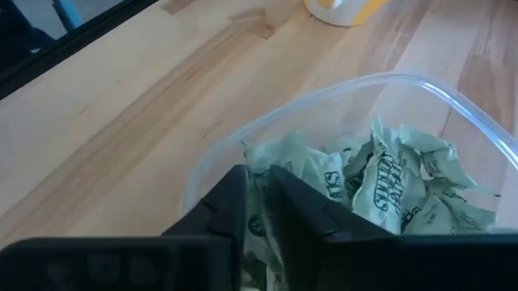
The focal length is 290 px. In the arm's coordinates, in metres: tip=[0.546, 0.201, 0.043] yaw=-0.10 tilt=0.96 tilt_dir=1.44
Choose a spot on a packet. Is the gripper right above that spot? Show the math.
Packet: pixel (257, 216)
Spot straight below the gripper: (253, 219)
Offset right in the picture ≈ -0.004 m
Offset up in the picture ≈ -0.013 m
Picture right, in the arm's axes = (cos(yaw), sin(yaw)) = (cos(-0.10), sin(-0.10)) = (0.995, -0.100)
Picture up, in the arm's axes = (-sin(yaw), cos(yaw)) = (0.100, 0.995)
Move = offset right × picture right + offset up × picture up = -0.004 × (0.995, -0.100) + (-0.013) × (0.100, 0.995) = (-0.005, -0.013) m
Goal = tip + move = (0.546, 0.201) + (-0.005, -0.013) = (0.541, 0.188) m
Length of the move = √((-0.005)² + (-0.013)²) = 0.014 m
Lined up (within 0.02 m)? 0.014 < 0.02, so yes
